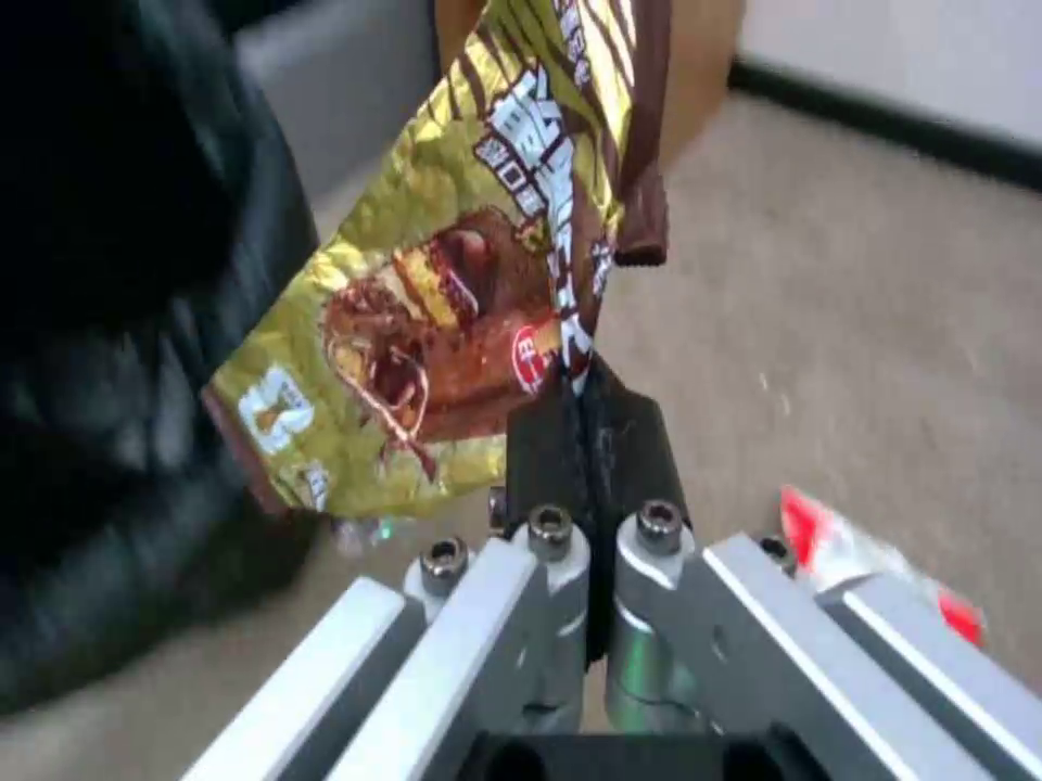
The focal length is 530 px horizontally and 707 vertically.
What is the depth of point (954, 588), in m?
0.46
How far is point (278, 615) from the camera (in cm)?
45.9
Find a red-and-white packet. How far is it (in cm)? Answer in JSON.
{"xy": [834, 551], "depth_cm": 42.1}
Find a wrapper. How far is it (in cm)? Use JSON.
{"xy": [497, 139], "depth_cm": 13.9}
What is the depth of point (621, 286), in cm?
67.2
